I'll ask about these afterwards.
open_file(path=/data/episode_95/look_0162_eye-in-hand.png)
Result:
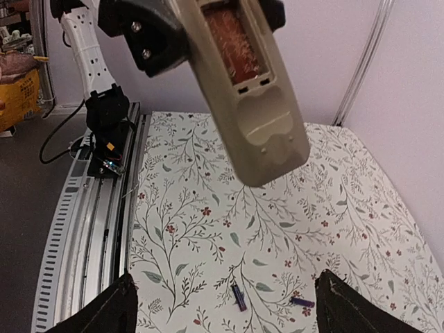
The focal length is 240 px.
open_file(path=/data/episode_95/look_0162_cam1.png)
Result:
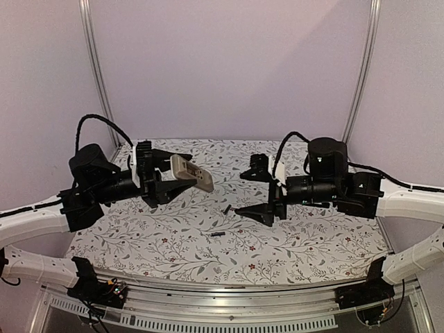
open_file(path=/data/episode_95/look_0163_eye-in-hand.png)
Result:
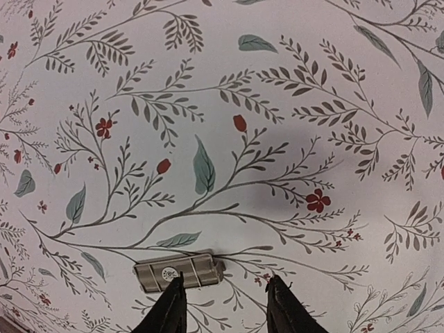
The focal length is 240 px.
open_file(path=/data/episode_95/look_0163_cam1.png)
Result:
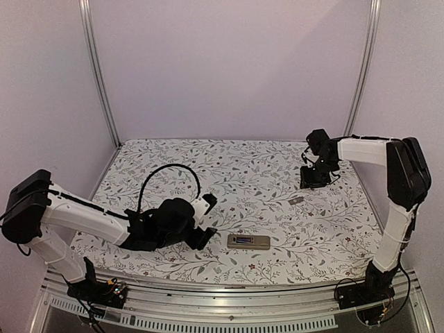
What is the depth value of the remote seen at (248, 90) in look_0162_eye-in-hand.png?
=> 11.7 cm.
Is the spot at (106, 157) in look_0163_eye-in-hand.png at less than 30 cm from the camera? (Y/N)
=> Y.
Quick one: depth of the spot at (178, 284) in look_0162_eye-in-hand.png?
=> 32.7 cm.
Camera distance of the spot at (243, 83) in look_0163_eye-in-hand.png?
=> 12.7 cm.
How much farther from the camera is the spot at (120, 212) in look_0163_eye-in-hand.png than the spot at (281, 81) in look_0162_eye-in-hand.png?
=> 2.1 cm.
